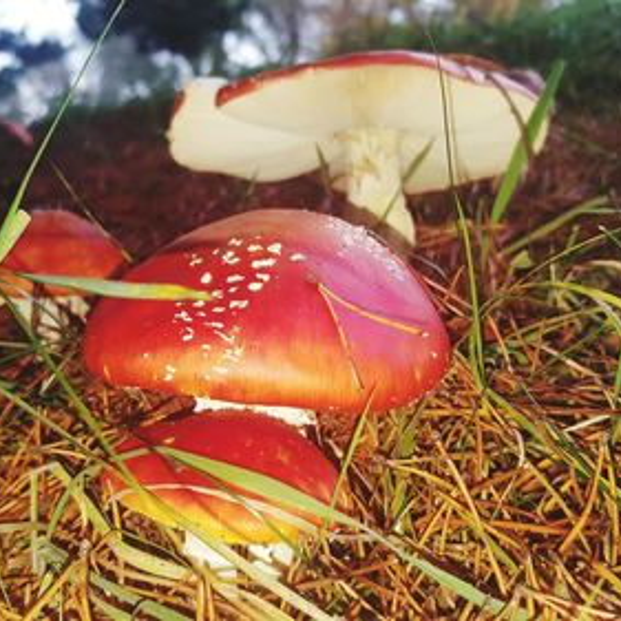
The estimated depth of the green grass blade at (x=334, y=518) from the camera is 9.3 in.
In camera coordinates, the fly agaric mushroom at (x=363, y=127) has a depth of 15.9 in.
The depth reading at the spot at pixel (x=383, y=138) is 15.9 in.
